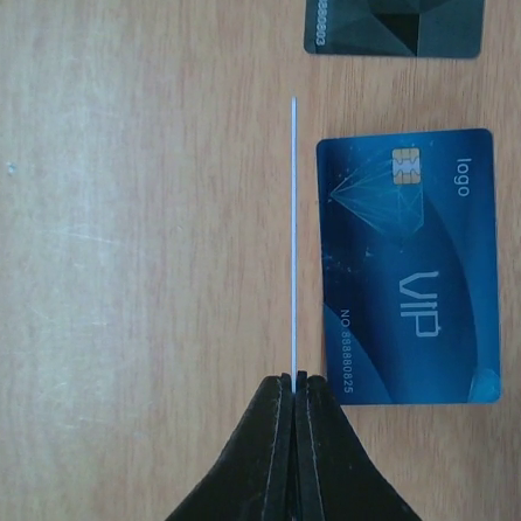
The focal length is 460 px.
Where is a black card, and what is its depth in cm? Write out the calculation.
Position in the image: (369, 7)
Opposite edges: (306, 9), (483, 9)
Size in pixels = 483 - 306 = 177 px
Real size ≈ 5.3 cm
Depth = focal length × real size / size in pixels = 460 × 5.3 / 177 = 13.8 cm
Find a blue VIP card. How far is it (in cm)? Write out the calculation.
Position in the image: (405, 199)
Opposite edges: (404, 133), (415, 403)
Size in pixels = √((415 - 404)² + (403 - 133)²) = 270 px
Real size ≈ 8.4 cm
Depth = focal length × real size / size in pixels = 460 × 8.4 / 270 = 14.3 cm
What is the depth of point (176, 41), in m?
0.148
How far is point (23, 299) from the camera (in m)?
0.159
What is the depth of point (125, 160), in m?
0.152
